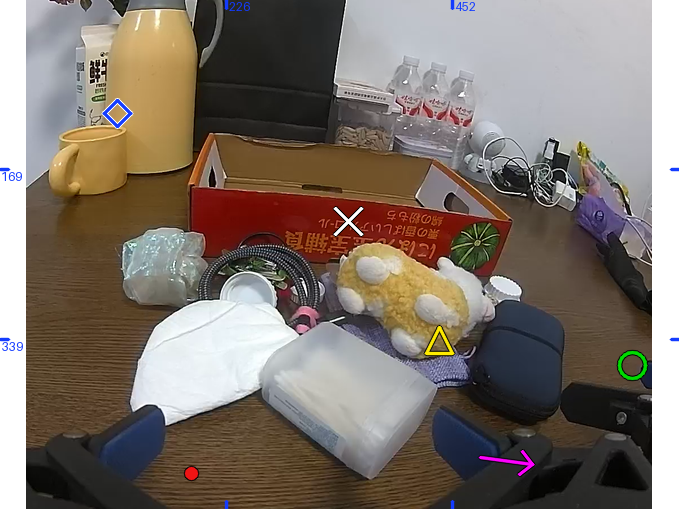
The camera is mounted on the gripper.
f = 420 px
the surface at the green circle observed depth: 0.361 m.
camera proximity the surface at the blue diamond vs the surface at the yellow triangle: The surface at the yellow triangle.
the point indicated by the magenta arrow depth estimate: 0.077 m.
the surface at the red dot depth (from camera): 0.190 m.
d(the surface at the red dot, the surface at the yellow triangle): 0.180 m.
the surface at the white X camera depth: 0.392 m.
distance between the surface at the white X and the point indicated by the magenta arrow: 0.326 m.
